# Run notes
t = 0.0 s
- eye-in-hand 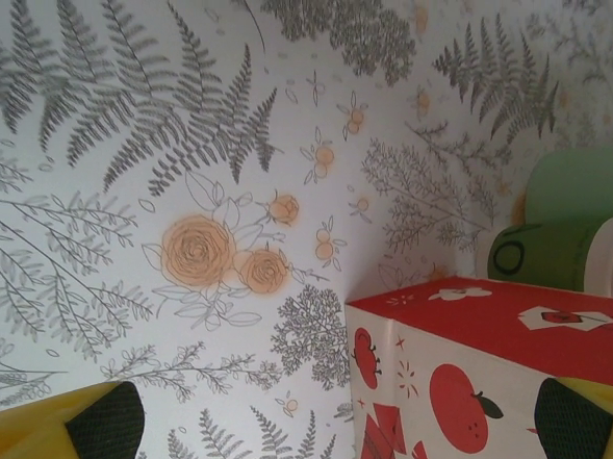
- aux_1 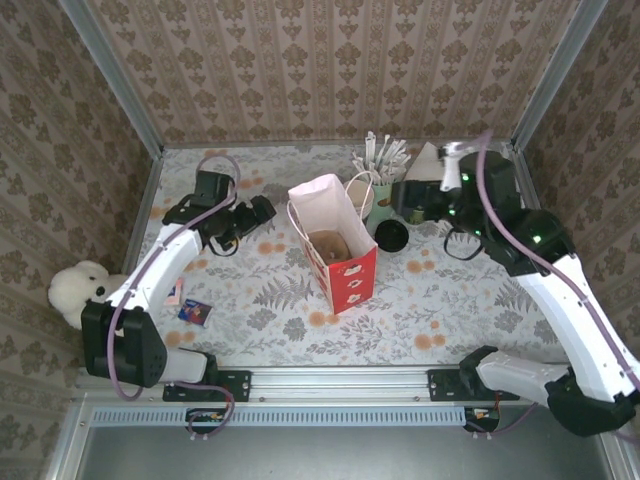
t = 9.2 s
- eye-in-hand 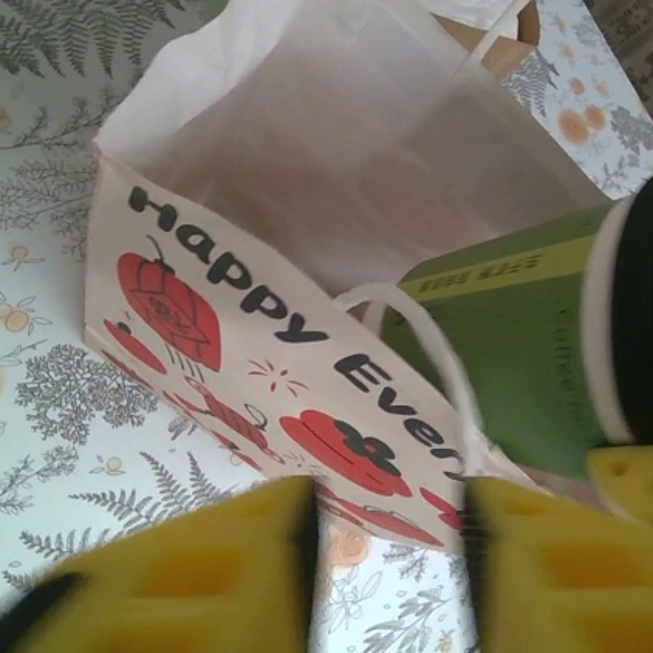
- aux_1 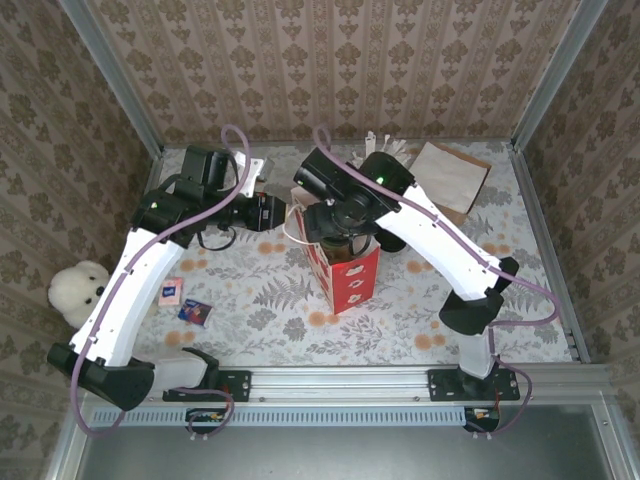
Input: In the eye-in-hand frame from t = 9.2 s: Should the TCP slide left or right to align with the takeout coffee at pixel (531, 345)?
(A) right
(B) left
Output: A
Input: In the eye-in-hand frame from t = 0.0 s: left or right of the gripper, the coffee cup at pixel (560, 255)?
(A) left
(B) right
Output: B
